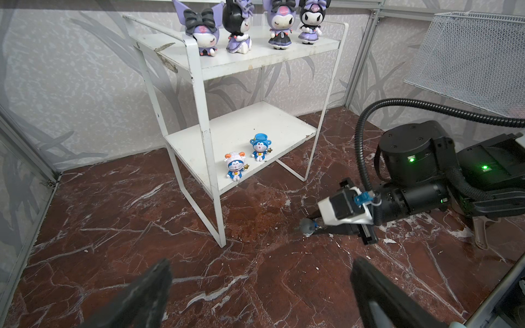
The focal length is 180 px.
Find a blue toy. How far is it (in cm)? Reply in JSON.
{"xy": [259, 141], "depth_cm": 32.9}
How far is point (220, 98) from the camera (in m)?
0.680
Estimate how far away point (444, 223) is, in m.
0.464
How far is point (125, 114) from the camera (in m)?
0.566
